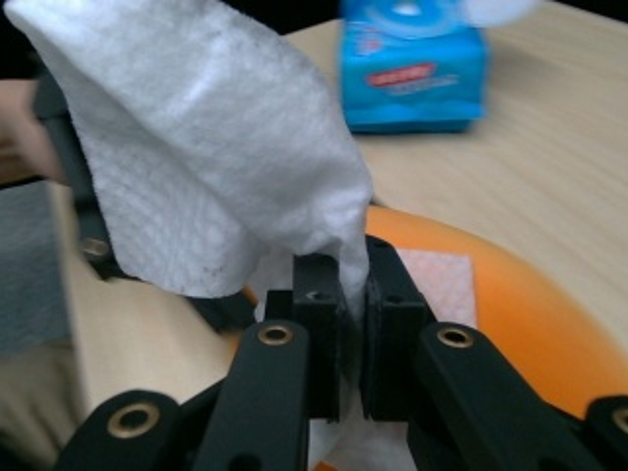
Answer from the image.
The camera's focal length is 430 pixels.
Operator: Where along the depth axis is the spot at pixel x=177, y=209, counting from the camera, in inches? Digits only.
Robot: 3.7
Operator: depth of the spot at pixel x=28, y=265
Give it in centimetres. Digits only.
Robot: 117.5
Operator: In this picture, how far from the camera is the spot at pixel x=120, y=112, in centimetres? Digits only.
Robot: 8.2
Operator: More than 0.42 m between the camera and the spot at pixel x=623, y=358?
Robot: no
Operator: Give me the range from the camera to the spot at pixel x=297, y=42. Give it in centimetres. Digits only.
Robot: 50.7
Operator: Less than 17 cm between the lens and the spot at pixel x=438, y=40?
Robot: no
